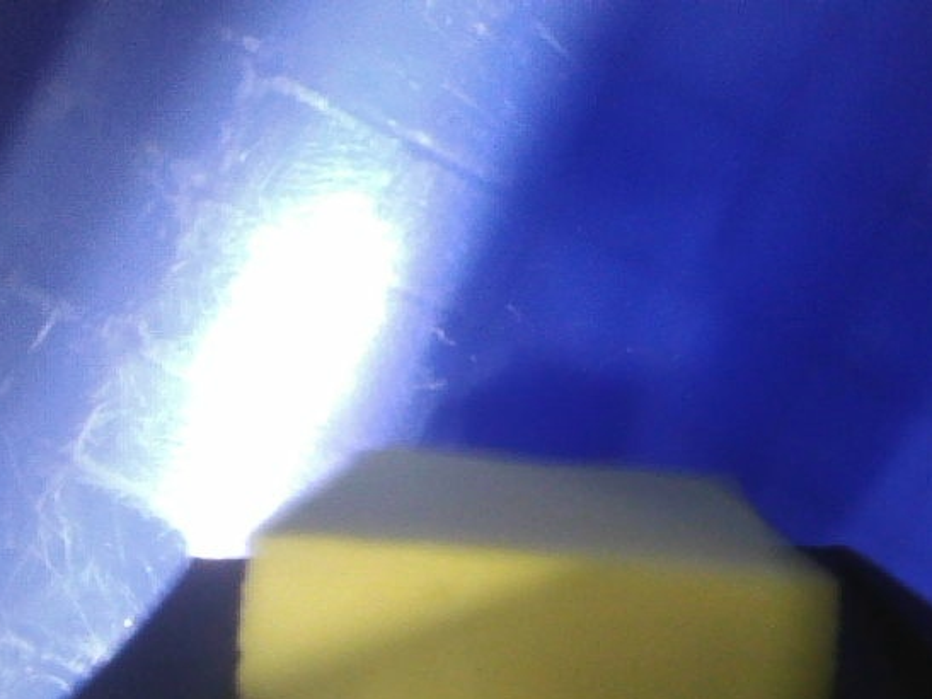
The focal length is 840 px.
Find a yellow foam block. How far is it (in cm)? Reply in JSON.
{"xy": [481, 638], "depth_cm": 8.1}
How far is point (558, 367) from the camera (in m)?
0.18
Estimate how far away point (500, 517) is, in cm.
9.6
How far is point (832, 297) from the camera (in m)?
0.18
